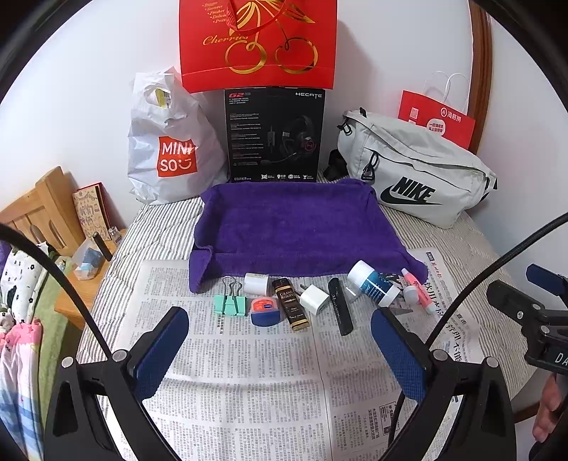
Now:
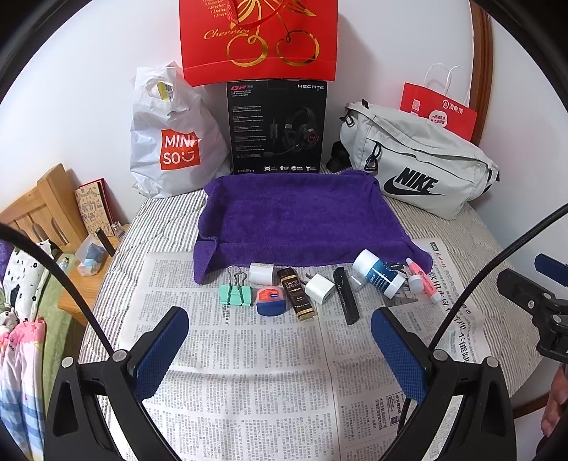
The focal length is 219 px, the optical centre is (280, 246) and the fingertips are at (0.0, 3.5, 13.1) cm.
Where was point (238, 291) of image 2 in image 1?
[233, 301]
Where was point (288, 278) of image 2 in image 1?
[282, 289]
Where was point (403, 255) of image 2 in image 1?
[398, 266]
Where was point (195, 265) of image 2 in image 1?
[190, 274]
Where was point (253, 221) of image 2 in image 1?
[249, 230]
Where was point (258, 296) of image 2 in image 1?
[253, 306]
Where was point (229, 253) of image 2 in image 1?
[225, 263]
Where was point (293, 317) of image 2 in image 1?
[287, 328]
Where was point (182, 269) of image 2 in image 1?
[177, 277]
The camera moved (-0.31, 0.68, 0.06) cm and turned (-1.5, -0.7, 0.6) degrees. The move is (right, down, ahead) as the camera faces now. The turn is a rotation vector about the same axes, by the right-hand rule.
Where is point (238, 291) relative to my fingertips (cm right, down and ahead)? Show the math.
In image 1: (233, 301)
Lens distortion: small
Without the rotation = (233, 301) rotated by (1.5, 0.7, -0.6) degrees = (237, 295)
Disparity in y = 295 − 291 = 4 px, too small to triangulate
Estimated depth ≈ 27.2 cm
Right of the camera ≈ -5.3 cm
Down from the camera ≈ 5.8 cm
From the fingertips = (right, down, depth) − fingertips = (-5.3, 5.8, 27.2) − (0.0, 3.5, 13.1) = (-5.3, 2.3, 14.1) cm
Between the fingers? no
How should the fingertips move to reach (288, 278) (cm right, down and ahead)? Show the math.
In image 1: (282, 289)
Lens distortion: small
Without the rotation = (282, 289) rotated by (1.5, 0.7, -0.6) degrees = (285, 283)
Disparity in y = 283 − 278 = 5 px, too small to triangulate
Estimated depth ≈ 29.5 cm
Right of the camera = (x − centre x) × depth / focal length = (288 − 280) × 29.5 / 219 = 1.1 cm
Down from the camera = (y − centre y) × depth / focal length = (278 − 246) × 29.5 / 219 = 4.3 cm
From the fingertips = (right, down, depth) − fingertips = (1.1, 4.3, 29.5) − (0.0, 3.5, 13.1) = (1.1, 0.8, 16.4) cm
Between the fingers? no
